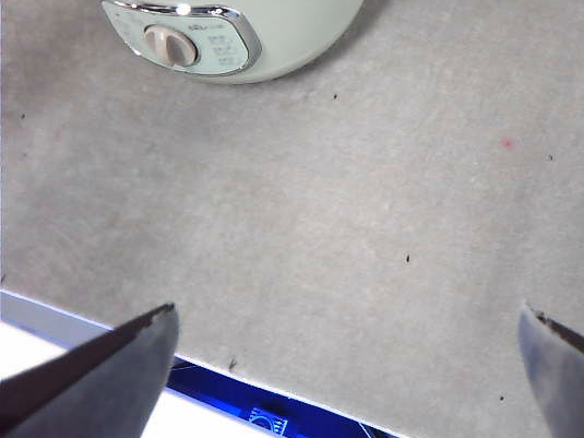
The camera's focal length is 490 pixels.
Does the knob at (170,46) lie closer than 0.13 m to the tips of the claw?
No
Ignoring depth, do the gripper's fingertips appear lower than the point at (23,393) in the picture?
No
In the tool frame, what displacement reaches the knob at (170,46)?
0.140 m to the left, 0.061 m up, 0.280 m forward
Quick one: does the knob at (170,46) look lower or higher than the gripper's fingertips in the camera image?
Higher
